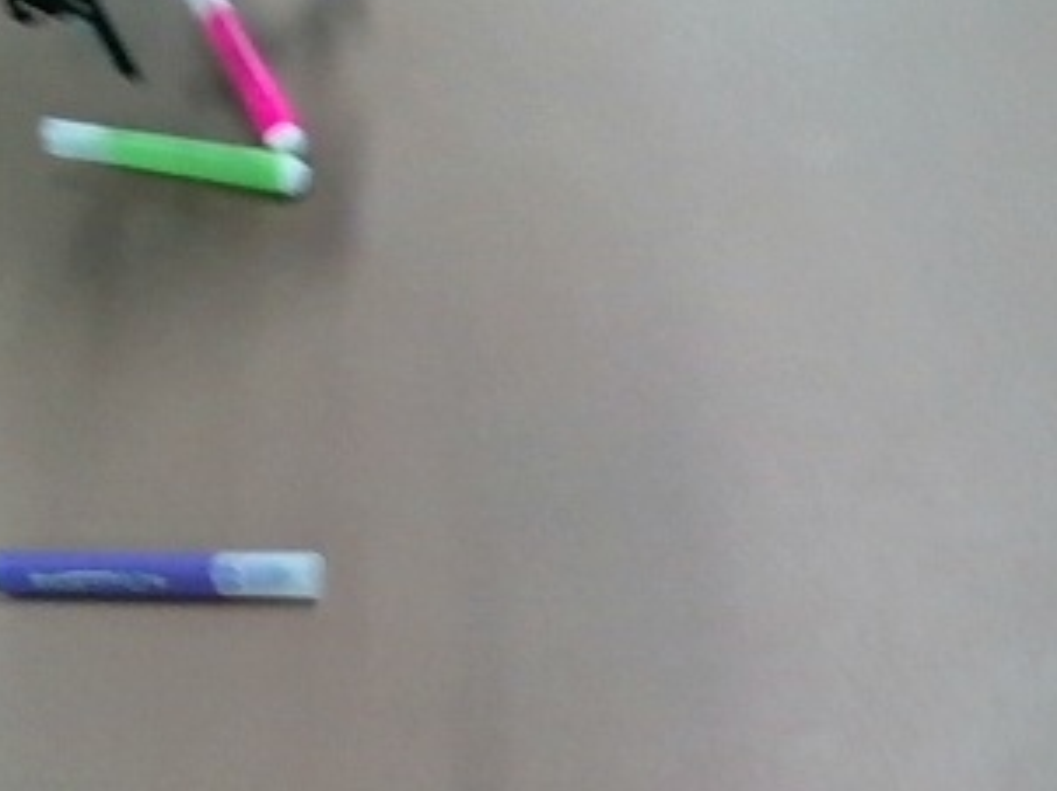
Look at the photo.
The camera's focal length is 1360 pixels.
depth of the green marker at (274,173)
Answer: 21.5 in
